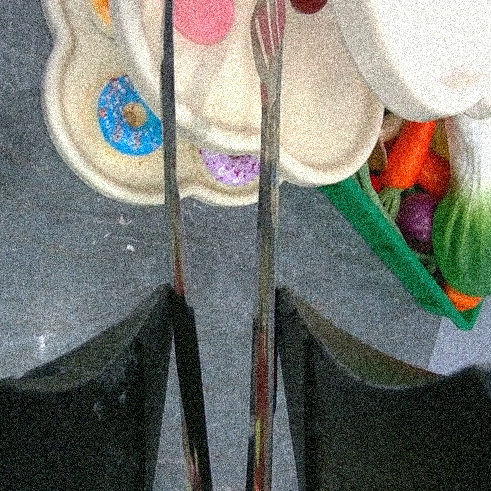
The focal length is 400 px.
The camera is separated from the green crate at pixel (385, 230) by 17.4 inches.
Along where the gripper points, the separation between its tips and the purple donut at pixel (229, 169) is 8.0 inches.
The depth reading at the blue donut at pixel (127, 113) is 12.4 inches.
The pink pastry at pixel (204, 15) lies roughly 6.8 inches from the fingertips.
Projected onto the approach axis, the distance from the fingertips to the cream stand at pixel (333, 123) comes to 6.9 inches.
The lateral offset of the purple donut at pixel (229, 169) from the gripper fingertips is 0.2 inches to the right.
